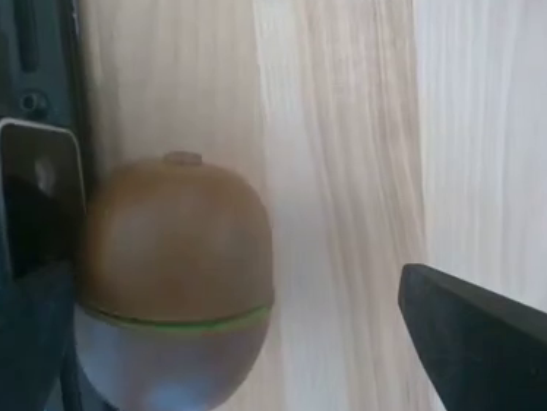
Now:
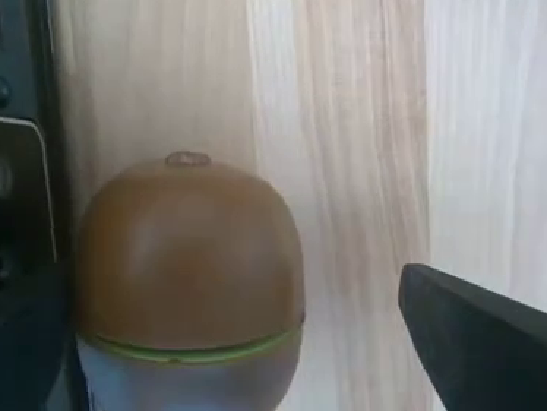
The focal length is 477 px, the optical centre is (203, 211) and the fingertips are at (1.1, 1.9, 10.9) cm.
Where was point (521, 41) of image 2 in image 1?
[503, 47]
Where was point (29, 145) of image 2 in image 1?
[67, 149]
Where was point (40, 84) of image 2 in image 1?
[73, 98]
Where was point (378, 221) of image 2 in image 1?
[377, 212]
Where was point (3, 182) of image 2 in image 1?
[47, 180]
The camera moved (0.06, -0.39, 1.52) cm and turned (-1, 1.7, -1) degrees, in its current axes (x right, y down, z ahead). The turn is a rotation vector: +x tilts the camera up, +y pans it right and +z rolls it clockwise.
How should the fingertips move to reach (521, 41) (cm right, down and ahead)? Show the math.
In image 1: (503, 47)
Lens distortion: small
With the camera's turn undone = (503, 47) rotated by (1, -1.7, 1) degrees = (488, 46)
Shift in x = 488 - 521 = -33 px
Pixels from centre = 488 - 203 = 285 px
Depth = (focal length * move right - pixels from centre * move ahead) / shift = (477 * 0.06 - 285 * 1.52) / (-33) = (28.62 - 433.2) / (-33) = -404.58 / (-33) = 12.3 cm
Right of the camera = (x - centre x) * depth / focal length = (521 - 203) * 12.3 / 477 = 8.2 cm
Down from the camera = (y - centre y) * depth / focal length = (41 - 211) * 12.3 / 477 = -4.4 cm
From the fingertips = (right, down, depth) - fingertips = (8.2, -4.4, 12.3) - (1.1, 1.9, 10.9) = (7.1, -6.3, 1.4) cm
Would closing now pinch that exact spot? no
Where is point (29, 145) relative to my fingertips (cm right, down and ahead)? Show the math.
In image 1: (67, 149)
Lens distortion: small
With the camera's turn undone = (67, 149) rotated by (1, -1.7, 1) degrees = (52, 137)
Shift in x = 52 - 29 = 23 px
Pixels from centre = 52 - 203 = -151 px
Depth = (focal length * move right - pixels from centre * move ahead) / shift = (477 * 0.06 - (-151) * 1.52) / 23 = (28.62 - (-229.52)) / 23 = 258.14 / 23 = 11.2 cm
Right of the camera = (x - centre x) * depth / focal length = (29 - 203) * 11.2 / 477 = -4.1 cm
Down from the camera = (y - centre y) * depth / focal length = (145 - 211) * 11.2 / 477 = -1.5 cm
From the fingertips = (right, down, depth) - fingertips = (-4.1, -1.5, 11.2) - (1.1, 1.9, 10.9) = (-5.2, -3.4, 0.3) cm
Would closing now pinch that exact spot? no
